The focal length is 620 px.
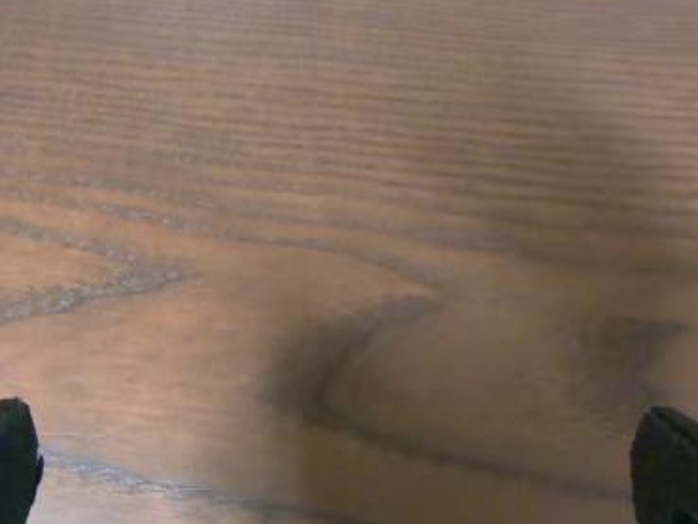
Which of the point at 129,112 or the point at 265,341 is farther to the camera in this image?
the point at 129,112

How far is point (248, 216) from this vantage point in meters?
0.205

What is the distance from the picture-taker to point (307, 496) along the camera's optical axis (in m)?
0.174

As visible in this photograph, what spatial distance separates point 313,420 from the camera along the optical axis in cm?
18.1

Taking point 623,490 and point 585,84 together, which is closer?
point 623,490

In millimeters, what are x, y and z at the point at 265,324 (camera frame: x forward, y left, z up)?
(191, 26, -19)

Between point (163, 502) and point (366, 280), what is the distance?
0.286ft

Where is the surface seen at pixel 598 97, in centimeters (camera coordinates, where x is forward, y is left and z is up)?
(23.2, -9.5, 6.3)

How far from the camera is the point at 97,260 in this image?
0.195 meters

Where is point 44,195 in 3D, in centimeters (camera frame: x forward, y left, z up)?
(20.3, 10.3, 2.2)

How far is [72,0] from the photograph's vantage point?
236 millimetres

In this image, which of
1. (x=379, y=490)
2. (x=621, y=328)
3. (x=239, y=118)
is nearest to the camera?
(x=379, y=490)

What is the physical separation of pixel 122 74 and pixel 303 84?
0.224 ft

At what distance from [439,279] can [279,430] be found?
0.069m

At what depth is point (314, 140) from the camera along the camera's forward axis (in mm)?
217

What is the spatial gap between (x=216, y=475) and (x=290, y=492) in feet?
0.069

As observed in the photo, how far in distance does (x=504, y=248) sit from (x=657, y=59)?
10.9cm

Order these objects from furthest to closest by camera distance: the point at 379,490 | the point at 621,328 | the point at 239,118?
the point at 239,118 > the point at 621,328 > the point at 379,490

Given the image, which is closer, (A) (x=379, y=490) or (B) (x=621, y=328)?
(A) (x=379, y=490)

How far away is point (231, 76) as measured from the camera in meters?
0.226

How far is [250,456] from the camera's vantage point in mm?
176

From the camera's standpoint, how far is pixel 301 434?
18.0 cm

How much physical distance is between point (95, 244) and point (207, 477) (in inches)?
3.23
